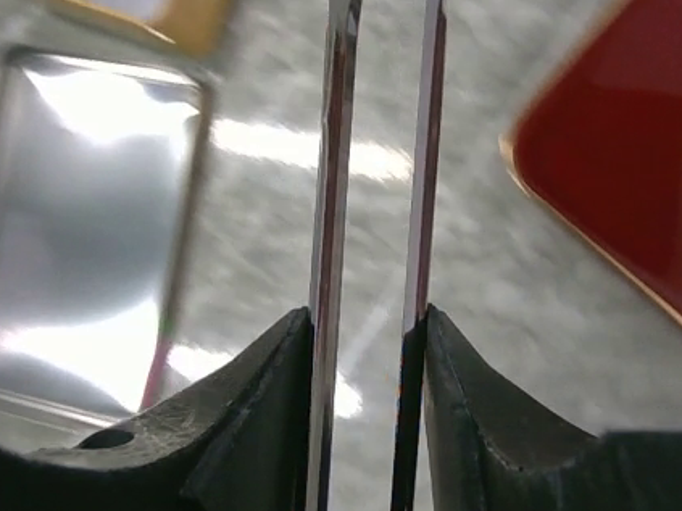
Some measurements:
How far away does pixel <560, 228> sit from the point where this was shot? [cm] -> 29.5 cm
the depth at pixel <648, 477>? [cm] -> 3.1 cm
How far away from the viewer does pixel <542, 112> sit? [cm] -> 29.3 cm
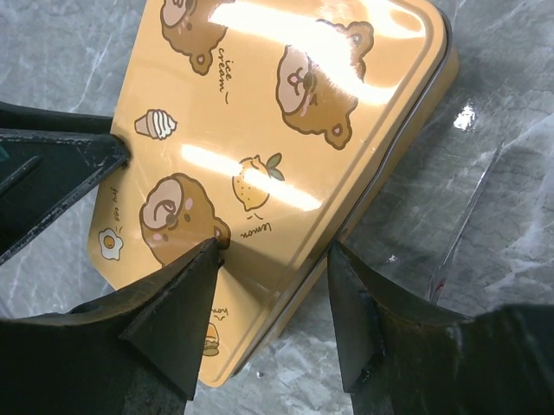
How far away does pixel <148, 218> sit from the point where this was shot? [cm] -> 16.7 cm
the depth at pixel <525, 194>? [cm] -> 13.1 cm
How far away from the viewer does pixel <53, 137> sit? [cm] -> 15.1 cm
